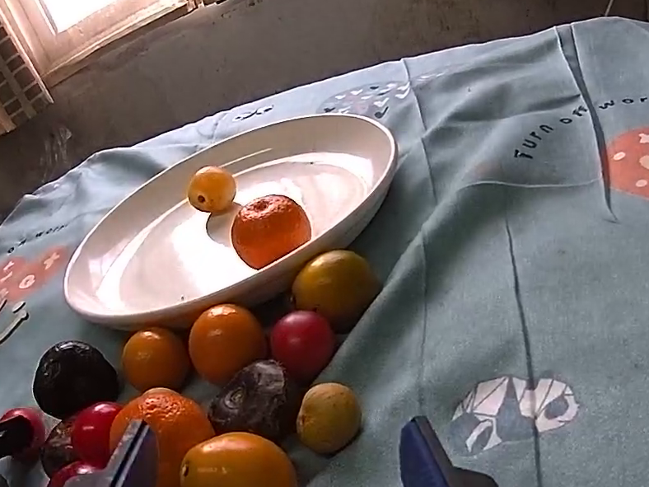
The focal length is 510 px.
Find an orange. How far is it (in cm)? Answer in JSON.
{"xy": [273, 224], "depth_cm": 28.2}
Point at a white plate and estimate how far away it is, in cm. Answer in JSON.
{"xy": [158, 262], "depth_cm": 37.8}
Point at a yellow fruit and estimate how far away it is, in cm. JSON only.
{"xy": [236, 477], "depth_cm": 16.9}
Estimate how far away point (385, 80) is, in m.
0.518
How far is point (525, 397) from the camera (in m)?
0.166
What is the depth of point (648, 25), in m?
0.401
